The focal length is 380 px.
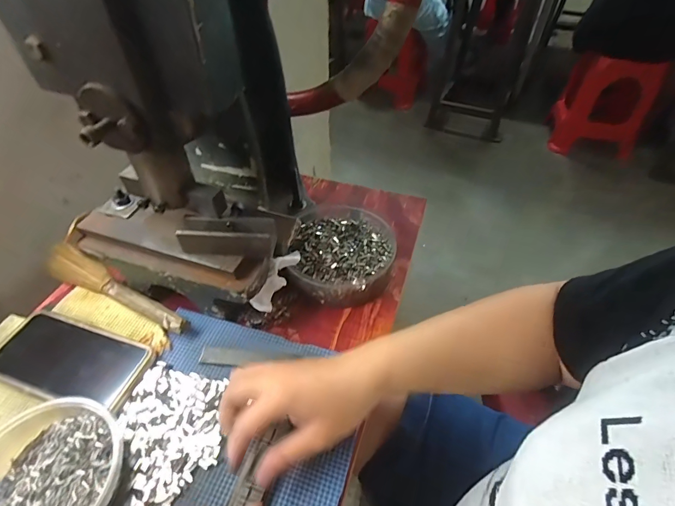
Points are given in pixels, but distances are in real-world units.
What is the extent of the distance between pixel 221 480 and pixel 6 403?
0.722ft

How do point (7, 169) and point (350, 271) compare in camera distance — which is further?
point (7, 169)

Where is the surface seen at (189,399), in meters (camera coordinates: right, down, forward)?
(-0.137, 0.136, 0.349)

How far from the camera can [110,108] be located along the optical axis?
0.288 metres

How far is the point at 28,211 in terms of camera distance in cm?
53.7

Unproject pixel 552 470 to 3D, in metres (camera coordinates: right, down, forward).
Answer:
(0.120, 0.121, 0.210)

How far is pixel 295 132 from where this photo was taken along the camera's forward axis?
87.2 centimetres

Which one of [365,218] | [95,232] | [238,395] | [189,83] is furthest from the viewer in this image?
[365,218]

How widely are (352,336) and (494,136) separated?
231.3 cm

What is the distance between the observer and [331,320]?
426 millimetres

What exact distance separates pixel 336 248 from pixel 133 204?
0.238 metres

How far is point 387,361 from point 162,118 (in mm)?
268

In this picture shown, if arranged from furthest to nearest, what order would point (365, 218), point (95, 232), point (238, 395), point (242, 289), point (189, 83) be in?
point (365, 218) → point (95, 232) → point (242, 289) → point (238, 395) → point (189, 83)

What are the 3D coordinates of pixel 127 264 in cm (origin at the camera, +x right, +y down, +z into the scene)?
(-22.1, 1.3, 39.9)

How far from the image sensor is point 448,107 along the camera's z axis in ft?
7.218

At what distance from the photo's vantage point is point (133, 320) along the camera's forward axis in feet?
1.375

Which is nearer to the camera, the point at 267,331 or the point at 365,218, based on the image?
the point at 267,331

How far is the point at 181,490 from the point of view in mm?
304

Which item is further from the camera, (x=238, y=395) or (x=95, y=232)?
(x=95, y=232)

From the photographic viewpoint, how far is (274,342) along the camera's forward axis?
15.67 inches

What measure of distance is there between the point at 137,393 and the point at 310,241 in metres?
0.239

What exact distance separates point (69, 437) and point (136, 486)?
2.68 inches

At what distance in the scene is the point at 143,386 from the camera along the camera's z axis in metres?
0.364
